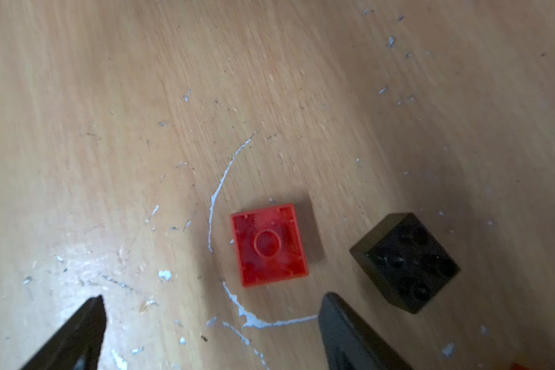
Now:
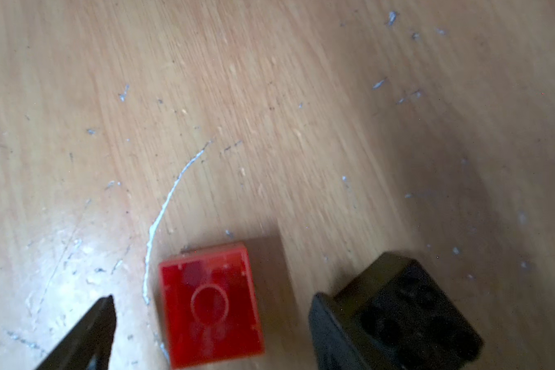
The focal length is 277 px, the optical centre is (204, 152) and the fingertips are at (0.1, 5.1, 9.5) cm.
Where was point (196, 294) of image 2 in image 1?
[258, 235]
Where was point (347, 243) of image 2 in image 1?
[361, 207]
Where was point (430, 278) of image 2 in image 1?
[422, 225]
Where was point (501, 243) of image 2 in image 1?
[473, 207]
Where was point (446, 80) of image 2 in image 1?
[432, 88]
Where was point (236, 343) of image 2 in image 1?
[287, 269]
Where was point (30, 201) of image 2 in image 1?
[116, 176]
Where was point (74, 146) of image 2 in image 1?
[149, 135]
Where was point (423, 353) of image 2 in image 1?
[418, 275]
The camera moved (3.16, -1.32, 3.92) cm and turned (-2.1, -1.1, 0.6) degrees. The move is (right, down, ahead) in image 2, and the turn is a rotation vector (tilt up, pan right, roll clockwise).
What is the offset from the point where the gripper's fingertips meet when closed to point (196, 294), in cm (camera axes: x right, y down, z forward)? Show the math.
Same point in image 1: (258, 235)
Lens distortion: small
With the camera's turn undone = (258, 235) rotated by (2.1, 1.1, -0.6) degrees = (264, 224)
Shift in y = 224 - 294 = -70 px
Pixels from centre = 224 - 152 = 72 px
Depth = (focal length × move down - pixels from centre × move ahead) / shift = (277 × (-1.32) - 72 × 3.92) / (-70) = (-365.64 - 282.24) / (-70) = -647.88 / (-70) = 9.3 cm
Right of the camera ≈ -0.3 cm
Down from the camera ≈ 4.4 cm
From the fingertips = (right, down, depth) - fingertips = (-0.3, 4.4, 9.3) - (0.1, 5.1, 9.5) = (-0.4, -0.7, -0.2) cm
Would the fingertips close on that exact spot? yes
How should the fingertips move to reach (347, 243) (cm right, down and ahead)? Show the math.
Same point in image 1: (361, 207)
Lens distortion: small
With the camera's turn undone = (361, 207) rotated by (2.1, 1.1, -0.6) degrees = (368, 195)
Shift in y = 195 - 243 = -48 px
Pixels from centre = 195 - 152 = 43 px
Depth = (focal length × move down - pixels from centre × move ahead) / shift = (277 × (-1.32) - 43 × 3.92) / (-48) = (-365.64 - 168.56) / (-48) = -534.2 / (-48) = 11.1 cm
Right of the camera ≈ 5.7 cm
Down from the camera ≈ 3.4 cm
From the fingertips = (right, down, depth) - fingertips = (5.7, 3.4, 11.1) - (0.1, 5.1, 9.5) = (5.6, -1.7, 1.6) cm
Would the fingertips close on that exact spot? no
